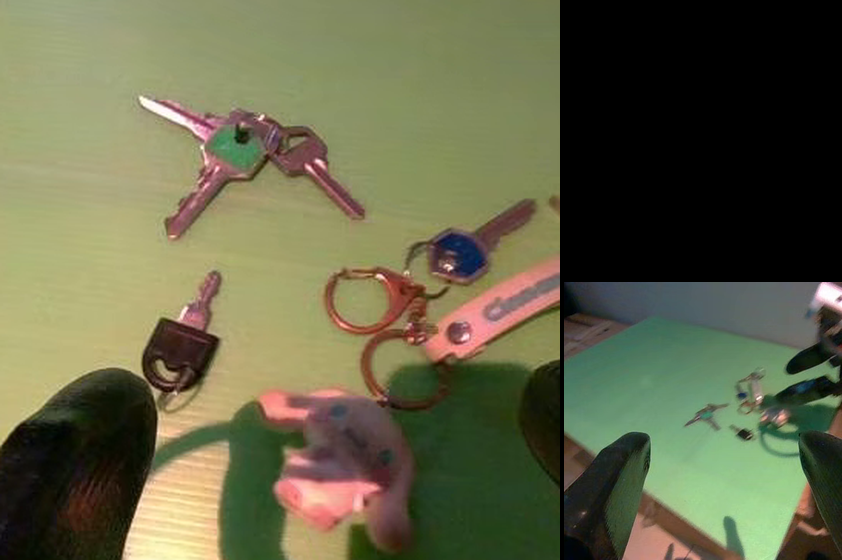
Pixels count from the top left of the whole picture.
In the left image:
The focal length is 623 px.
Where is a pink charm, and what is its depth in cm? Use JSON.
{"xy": [341, 463], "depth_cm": 16.0}
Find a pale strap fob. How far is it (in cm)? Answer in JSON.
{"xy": [519, 302], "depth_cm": 18.7}
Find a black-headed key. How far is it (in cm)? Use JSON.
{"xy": [180, 347], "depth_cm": 18.7}
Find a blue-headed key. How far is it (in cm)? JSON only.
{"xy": [465, 254], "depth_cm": 20.2}
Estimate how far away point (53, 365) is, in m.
0.188
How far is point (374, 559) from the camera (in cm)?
17.3
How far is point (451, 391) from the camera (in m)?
0.189
